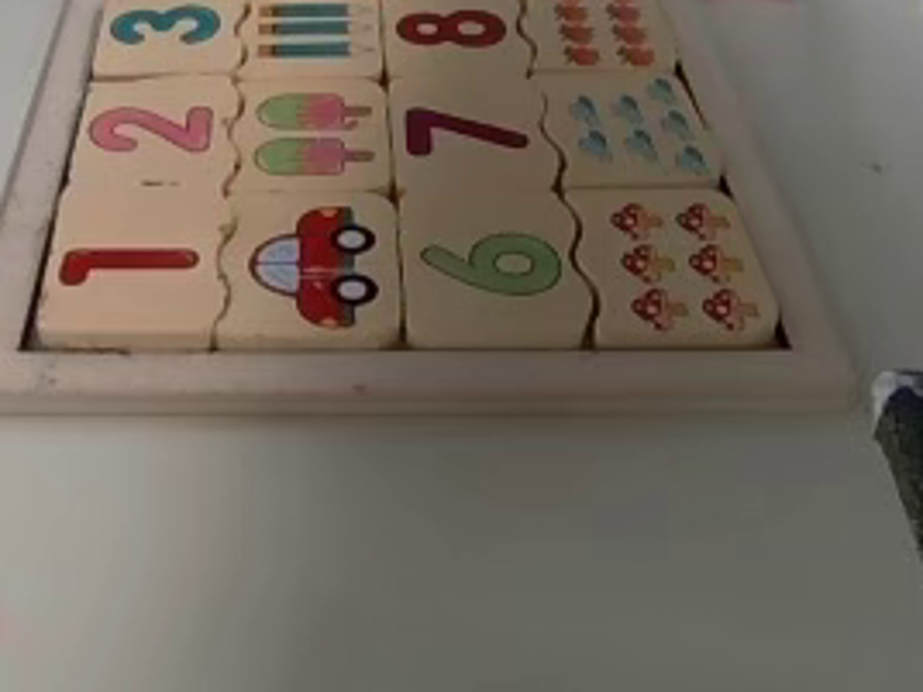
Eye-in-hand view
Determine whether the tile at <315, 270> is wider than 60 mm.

Nope.

